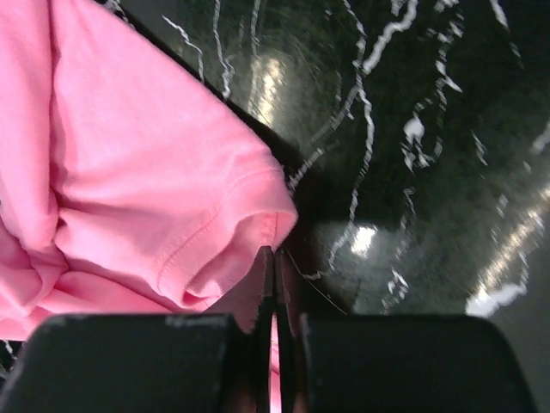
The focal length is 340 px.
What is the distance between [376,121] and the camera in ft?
0.424

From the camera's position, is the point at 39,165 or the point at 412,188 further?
the point at 39,165

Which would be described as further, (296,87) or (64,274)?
(64,274)

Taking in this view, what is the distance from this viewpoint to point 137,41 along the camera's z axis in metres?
0.145

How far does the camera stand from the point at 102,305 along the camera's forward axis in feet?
0.690

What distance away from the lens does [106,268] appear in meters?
0.204

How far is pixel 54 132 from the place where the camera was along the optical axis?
183 millimetres

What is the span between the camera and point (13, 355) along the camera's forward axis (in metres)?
0.381

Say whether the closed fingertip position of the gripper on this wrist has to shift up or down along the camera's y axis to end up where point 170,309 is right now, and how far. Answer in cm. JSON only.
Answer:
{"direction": "down", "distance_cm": 4.1}

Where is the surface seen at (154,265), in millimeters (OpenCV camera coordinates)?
(-63, 28, 169)

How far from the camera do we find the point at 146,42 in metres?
0.145

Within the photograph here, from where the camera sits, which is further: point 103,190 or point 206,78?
point 103,190

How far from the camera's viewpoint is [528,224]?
12.6cm

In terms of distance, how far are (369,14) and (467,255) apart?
4.02 inches

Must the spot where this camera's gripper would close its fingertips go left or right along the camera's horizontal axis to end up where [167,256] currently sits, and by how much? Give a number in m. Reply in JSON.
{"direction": "left", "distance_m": 0.054}

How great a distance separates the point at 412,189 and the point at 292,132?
5.5 centimetres

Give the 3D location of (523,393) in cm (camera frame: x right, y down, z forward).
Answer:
(2.2, 1.7, 3.0)

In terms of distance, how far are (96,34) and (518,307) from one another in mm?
221

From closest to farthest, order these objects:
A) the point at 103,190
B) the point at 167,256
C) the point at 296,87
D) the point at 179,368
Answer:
the point at 179,368 → the point at 296,87 → the point at 167,256 → the point at 103,190

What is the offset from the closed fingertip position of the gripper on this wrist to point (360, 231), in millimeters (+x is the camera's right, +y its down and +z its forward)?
(39, -10, 4)

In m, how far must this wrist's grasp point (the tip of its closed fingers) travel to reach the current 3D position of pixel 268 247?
0.008

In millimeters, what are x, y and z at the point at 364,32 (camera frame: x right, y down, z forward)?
(30, -63, 117)

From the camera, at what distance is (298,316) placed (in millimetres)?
74

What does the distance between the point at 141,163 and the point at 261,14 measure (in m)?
0.094

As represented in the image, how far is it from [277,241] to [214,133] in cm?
5.6

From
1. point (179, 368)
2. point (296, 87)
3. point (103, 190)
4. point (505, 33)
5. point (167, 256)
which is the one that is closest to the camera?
point (179, 368)

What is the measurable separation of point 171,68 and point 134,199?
0.242ft
